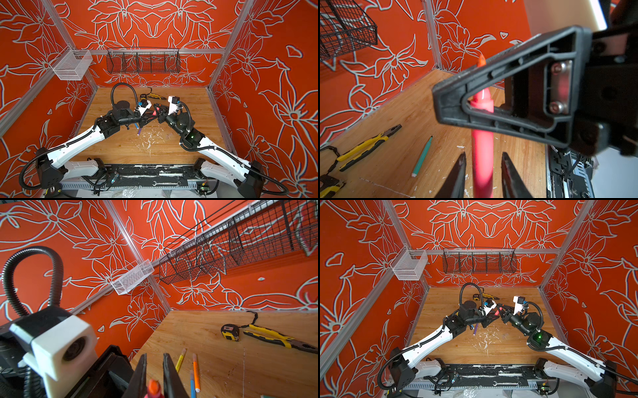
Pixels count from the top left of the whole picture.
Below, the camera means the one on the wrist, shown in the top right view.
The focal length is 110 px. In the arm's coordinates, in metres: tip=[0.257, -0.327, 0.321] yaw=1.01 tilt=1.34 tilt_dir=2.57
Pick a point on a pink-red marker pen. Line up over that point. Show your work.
Pink-red marker pen: at (482, 145)
Going straight down, the gripper lands at: (480, 159)
Gap right in the image ~ 0.001 m
Gap up in the image ~ -0.001 m
Image right, in the arm's axes = (cos(yaw), sin(yaw)) = (cos(1.01), sin(1.01)) = (0.532, 0.847)
Image up, in the arm's axes = (-sin(yaw), cos(yaw)) = (-0.847, 0.532)
Move = gap right * image right + gap up * image up = 0.001 * (0.532, 0.847) + (-0.001) * (-0.847, 0.532) = (0.001, 0.000) m
New position = tip + move = (0.257, -0.327) + (0.001, 0.000) = (0.258, -0.327) m
Length of the move = sqrt(0.001**2 + 0.000**2) = 0.001 m
Lined up before moving (within 0.02 m)? 0.001 < 0.02, so yes
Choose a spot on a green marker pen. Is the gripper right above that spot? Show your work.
Green marker pen: at (422, 154)
Going straight down, the gripper lands at: (480, 159)
Gap right in the image ~ -0.181 m
Gap up in the image ~ 0.127 m
Image right, in the arm's axes = (cos(yaw), sin(yaw)) = (cos(1.01), sin(1.01)) = (0.532, 0.847)
Image up, in the arm's axes = (-sin(yaw), cos(yaw)) = (-0.847, 0.532)
Move = gap right * image right + gap up * image up = -0.181 * (0.532, 0.847) + 0.127 * (-0.847, 0.532) = (-0.204, -0.086) m
New position = tip + move = (0.257, -0.327) + (-0.204, -0.086) = (0.053, -0.413) m
Length of the move = sqrt((-0.204)**2 + (-0.086)**2) = 0.221 m
Lined up (within 0.02 m)? 0.221 >= 0.02, so no
